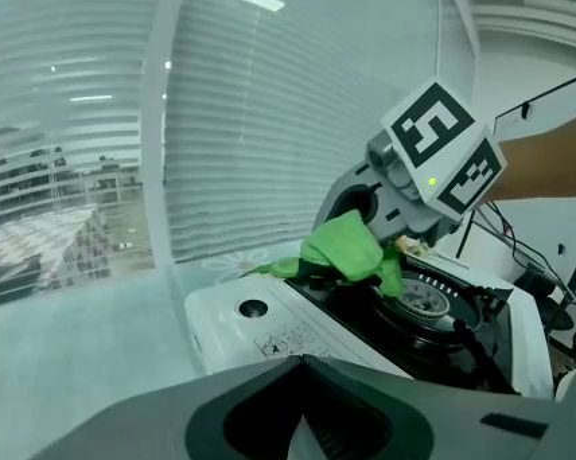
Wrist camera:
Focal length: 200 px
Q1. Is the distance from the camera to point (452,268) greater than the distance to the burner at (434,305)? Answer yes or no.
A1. Yes

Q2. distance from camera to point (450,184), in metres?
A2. 0.114 metres

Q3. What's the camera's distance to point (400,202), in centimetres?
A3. 16.3 centimetres

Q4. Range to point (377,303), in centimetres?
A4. 16.8 centimetres

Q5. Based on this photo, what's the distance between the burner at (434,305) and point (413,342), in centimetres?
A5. 7.2 centimetres

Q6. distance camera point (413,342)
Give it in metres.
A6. 0.129 metres

